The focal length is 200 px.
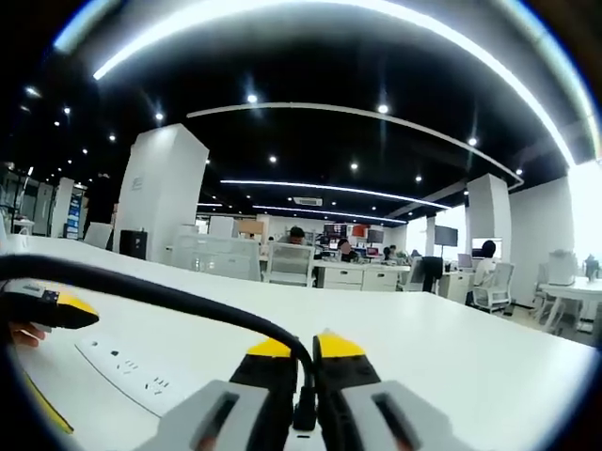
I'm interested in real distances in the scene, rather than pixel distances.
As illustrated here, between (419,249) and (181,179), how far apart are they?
575.6 centimetres

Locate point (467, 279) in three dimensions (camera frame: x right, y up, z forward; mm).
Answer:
(2247, -585, 2020)

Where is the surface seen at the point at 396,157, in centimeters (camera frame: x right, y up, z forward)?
(180.1, 155.6, 336.3)

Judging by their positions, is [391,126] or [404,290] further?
[391,126]

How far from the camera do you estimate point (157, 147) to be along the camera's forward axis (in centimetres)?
204.6

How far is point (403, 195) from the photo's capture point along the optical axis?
4.790 m

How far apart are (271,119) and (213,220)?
192.2 cm

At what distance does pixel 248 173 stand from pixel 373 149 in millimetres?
3049

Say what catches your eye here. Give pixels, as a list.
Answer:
- cable (160, 299)
- strip (132, 369)
- plug (303, 411)

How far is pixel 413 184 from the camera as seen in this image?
13.957 ft

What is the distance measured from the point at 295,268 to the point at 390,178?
3.469 meters

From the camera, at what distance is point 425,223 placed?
4.955m

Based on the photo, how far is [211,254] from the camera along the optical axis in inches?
34.61

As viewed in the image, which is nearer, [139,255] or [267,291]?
[267,291]

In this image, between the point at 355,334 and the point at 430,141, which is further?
the point at 430,141

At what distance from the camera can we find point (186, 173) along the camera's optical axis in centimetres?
254.6

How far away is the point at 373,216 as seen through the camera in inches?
192.79

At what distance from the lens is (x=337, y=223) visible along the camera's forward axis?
5058mm
